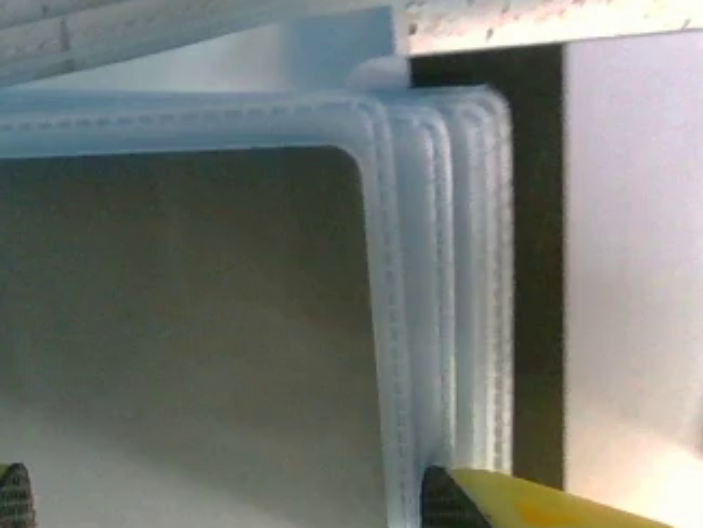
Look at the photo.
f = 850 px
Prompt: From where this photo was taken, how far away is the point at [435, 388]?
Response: 0.09 m

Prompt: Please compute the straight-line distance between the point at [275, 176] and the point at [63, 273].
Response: 0.03 m

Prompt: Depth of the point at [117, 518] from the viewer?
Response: 0.10 m

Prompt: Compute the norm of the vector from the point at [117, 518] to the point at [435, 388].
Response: 0.04 m

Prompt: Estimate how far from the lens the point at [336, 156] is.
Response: 0.07 m

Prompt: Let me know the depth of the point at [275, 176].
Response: 0.08 m

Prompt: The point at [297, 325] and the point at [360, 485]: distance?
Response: 0.02 m

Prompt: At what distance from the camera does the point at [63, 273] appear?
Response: 0.08 m

